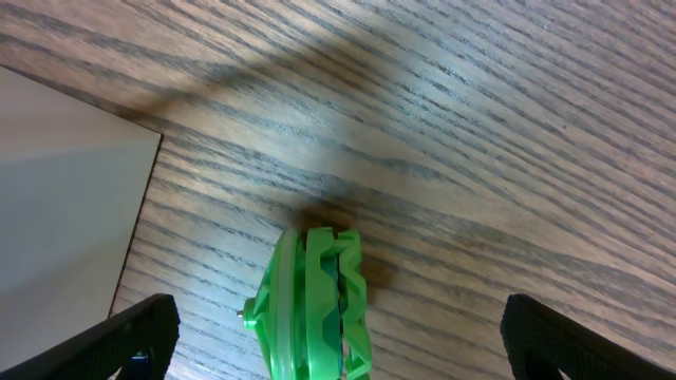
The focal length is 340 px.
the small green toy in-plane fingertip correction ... 0.7 cm to the left, then 1.0 cm up.
